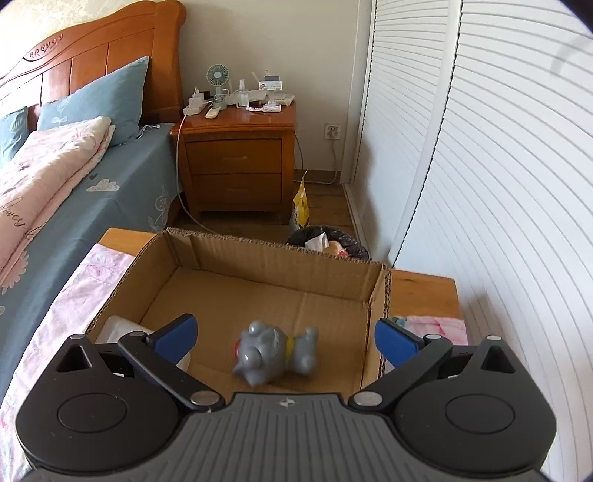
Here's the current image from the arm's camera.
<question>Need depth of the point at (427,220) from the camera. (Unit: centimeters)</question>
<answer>It's 58.0 cm away.</answer>
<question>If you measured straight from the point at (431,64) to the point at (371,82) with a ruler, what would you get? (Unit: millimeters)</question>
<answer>It's about 616 mm.</answer>
